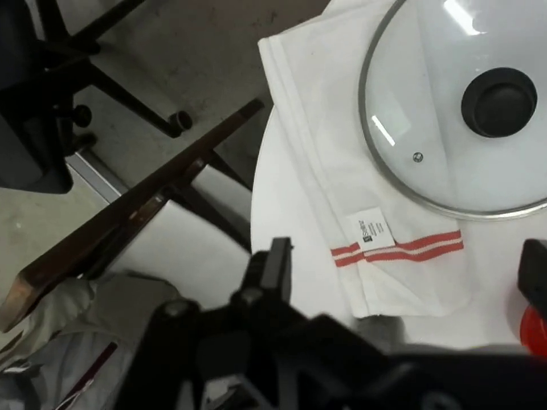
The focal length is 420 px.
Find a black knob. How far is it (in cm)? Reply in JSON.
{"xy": [500, 93], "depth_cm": 33.0}
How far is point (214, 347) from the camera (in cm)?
10.9
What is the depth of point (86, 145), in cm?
145.8
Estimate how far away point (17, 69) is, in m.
0.78
